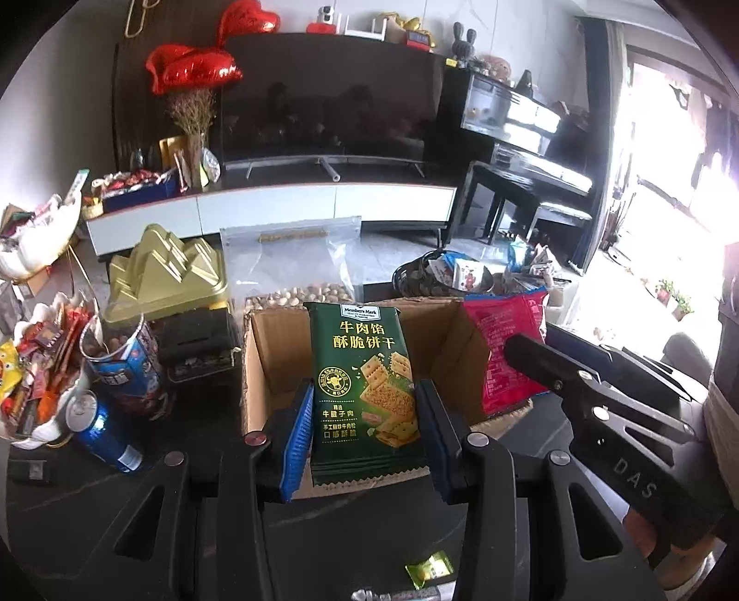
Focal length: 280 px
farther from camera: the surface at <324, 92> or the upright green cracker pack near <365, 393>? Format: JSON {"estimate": "surface at <324, 92>"}
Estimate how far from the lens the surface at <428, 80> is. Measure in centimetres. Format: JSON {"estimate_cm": 114.2}
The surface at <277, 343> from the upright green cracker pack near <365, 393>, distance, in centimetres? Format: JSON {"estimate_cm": 19.0}
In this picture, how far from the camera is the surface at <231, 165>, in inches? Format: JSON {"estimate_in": 47.4}
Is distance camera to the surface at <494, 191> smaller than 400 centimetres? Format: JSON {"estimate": true}
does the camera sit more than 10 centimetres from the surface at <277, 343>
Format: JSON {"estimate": true}
